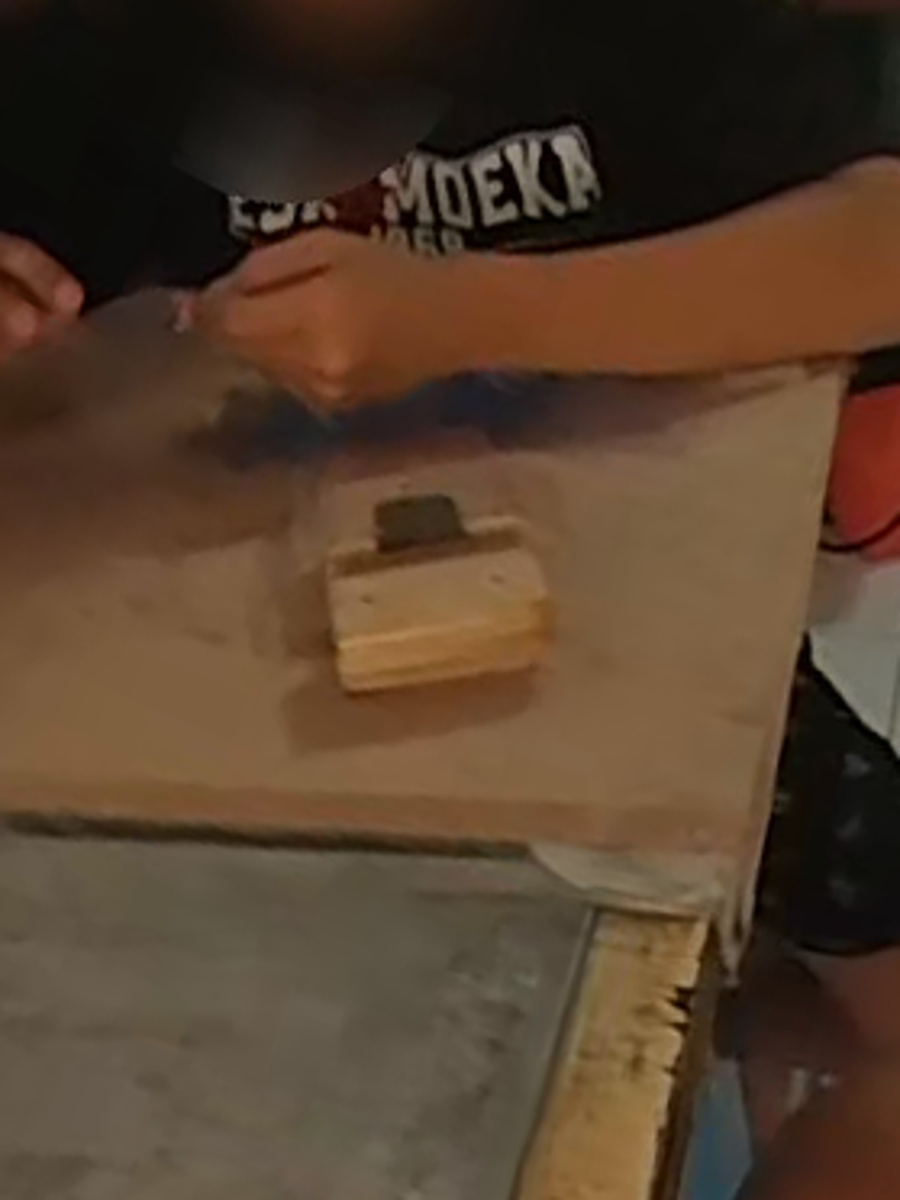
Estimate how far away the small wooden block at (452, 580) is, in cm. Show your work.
Edges: (324, 593), (550, 593)
Real span ≈ 8.7 cm
Span in the image = 550 - 324 = 226 px
Focal length ≈ 1860 px
Distance = focal length · real span / span in the image = 1860 · 8.7 / 226 = 71.6 cm
